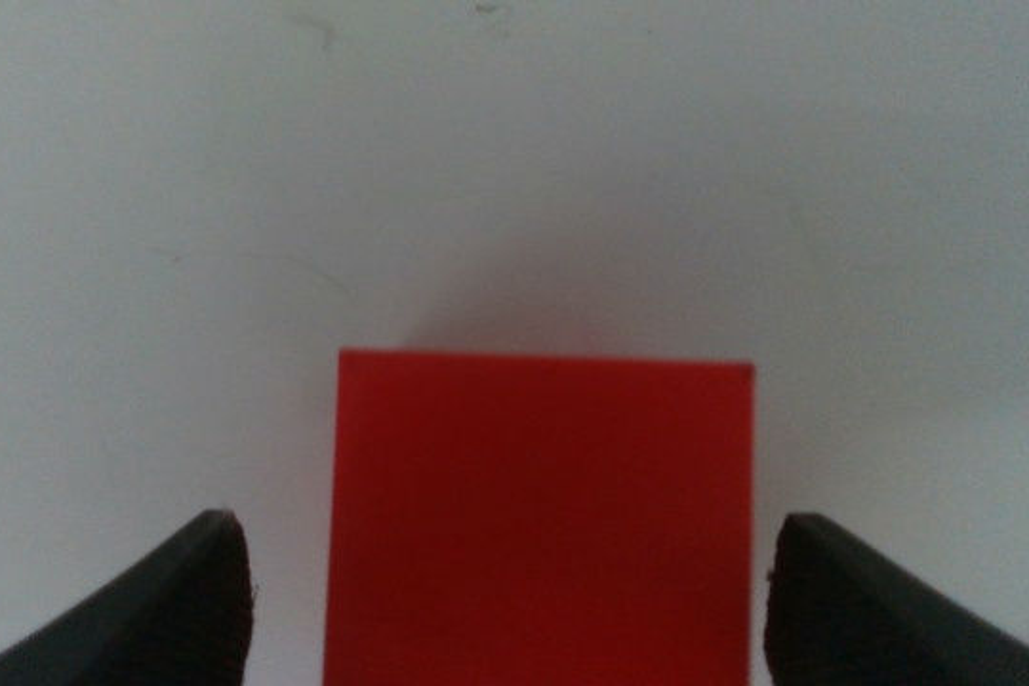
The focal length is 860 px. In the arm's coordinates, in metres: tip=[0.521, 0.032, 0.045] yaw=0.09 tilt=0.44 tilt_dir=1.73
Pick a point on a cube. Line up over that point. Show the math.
Cube: pixel (544, 515)
Going straight down, the gripper lands at: (513, 570)
Gap right in the image ≈ 0.004 m
Gap up in the image ≈ 0.009 m
Image right, in the arm's axes = (cos(yaw), sin(yaw)) = (cos(0.09), sin(0.09)) = (0.996, 0.090)
Image up, in the arm's axes = (-sin(yaw), cos(yaw)) = (-0.090, 0.996)
Move = gap right × image right + gap up × image up = 0.004 × (0.996, 0.090) + 0.009 × (-0.090, 0.996) = (0.003, 0.009) m
Target = tip + move = (0.521, 0.032) + (0.003, 0.009) = (0.524, 0.041) m
Length of the move = √(0.003² + 0.009²) = 0.009 m
Lined up to begin with (within 0.02 m)? 0.009 < 0.02, so yes
